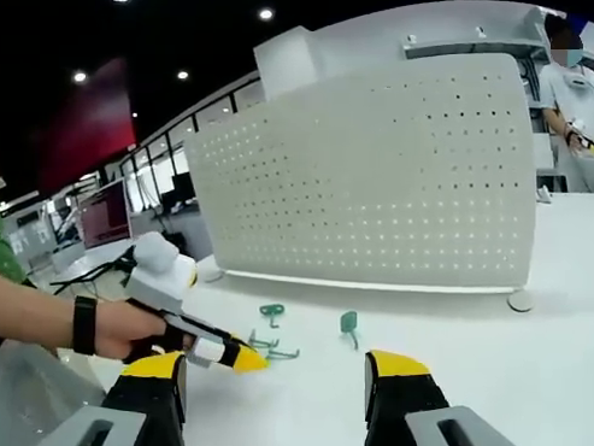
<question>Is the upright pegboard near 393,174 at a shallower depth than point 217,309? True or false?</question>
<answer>true</answer>
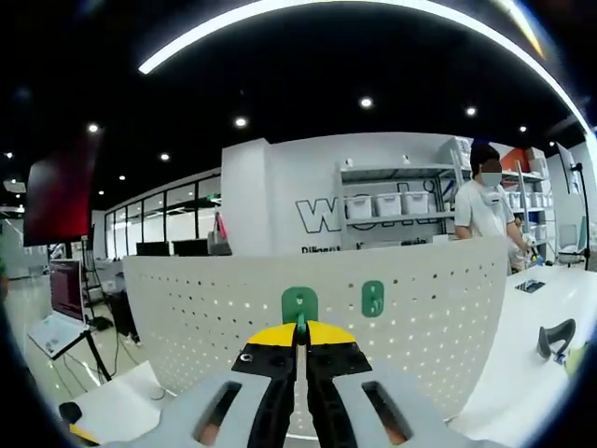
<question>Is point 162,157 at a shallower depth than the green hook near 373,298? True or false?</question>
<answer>false</answer>
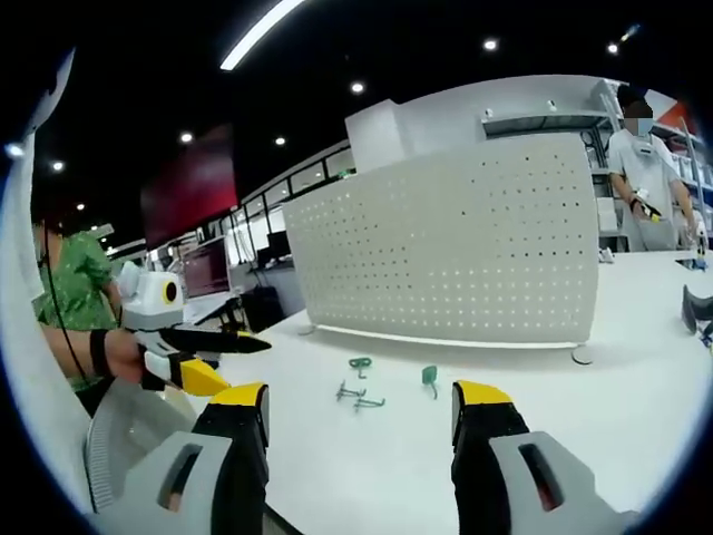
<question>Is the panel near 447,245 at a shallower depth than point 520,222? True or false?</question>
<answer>false</answer>
